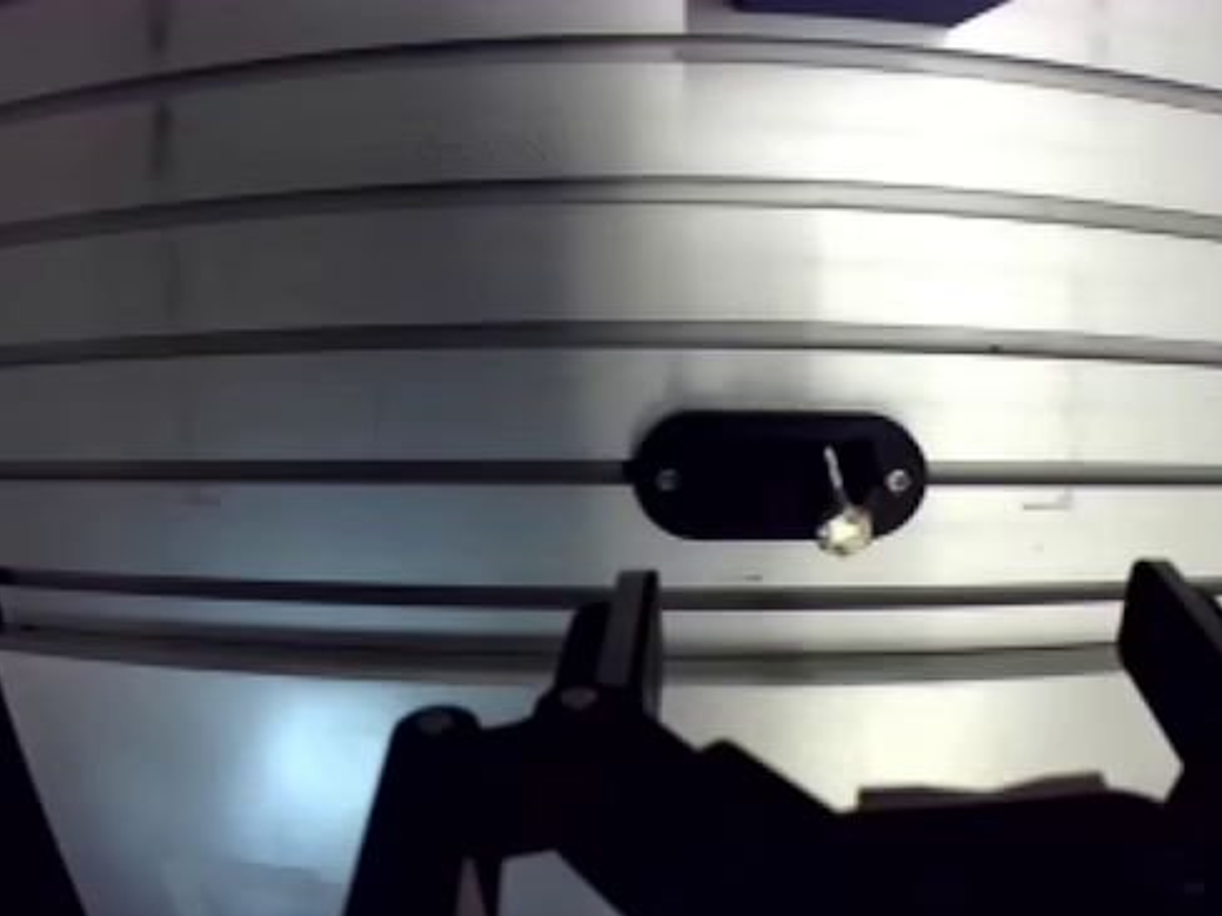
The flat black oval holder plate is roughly 4 centimetres across.
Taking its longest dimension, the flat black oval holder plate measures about 11 centimetres.
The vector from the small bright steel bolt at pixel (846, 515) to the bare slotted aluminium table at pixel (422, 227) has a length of 17 centimetres.
